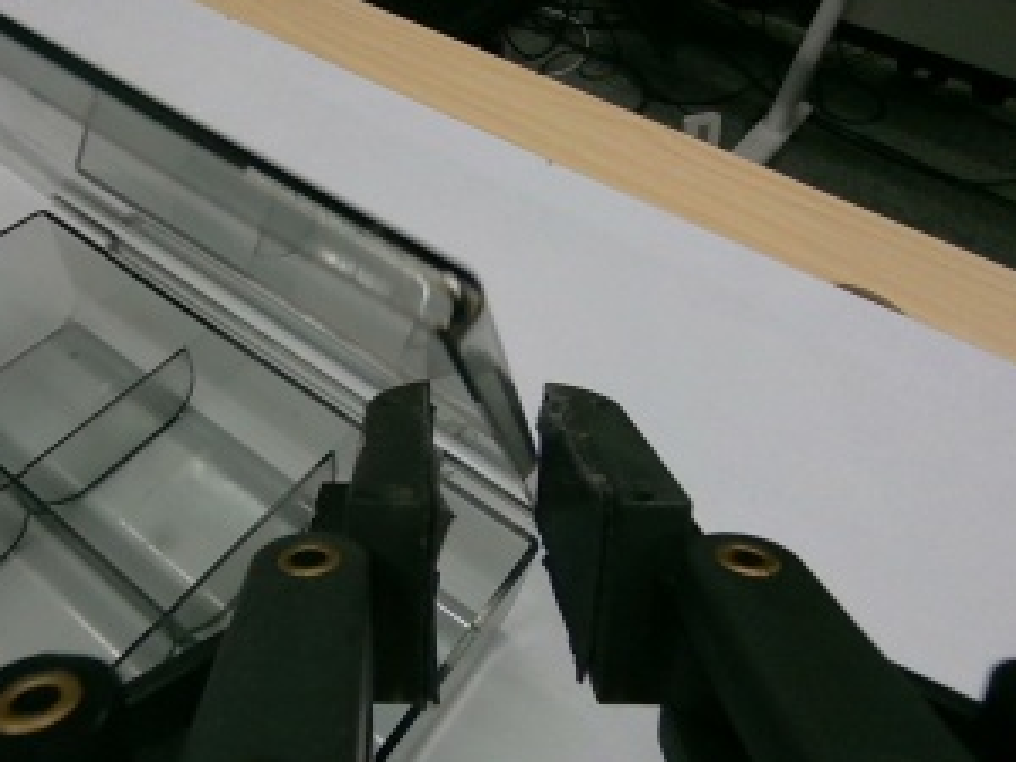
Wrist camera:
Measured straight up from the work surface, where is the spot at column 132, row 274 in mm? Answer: 44mm
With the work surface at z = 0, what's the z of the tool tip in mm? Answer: 103mm
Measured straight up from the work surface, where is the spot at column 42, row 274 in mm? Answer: 25mm
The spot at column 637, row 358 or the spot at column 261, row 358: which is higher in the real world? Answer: the spot at column 261, row 358
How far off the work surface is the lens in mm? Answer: 196mm
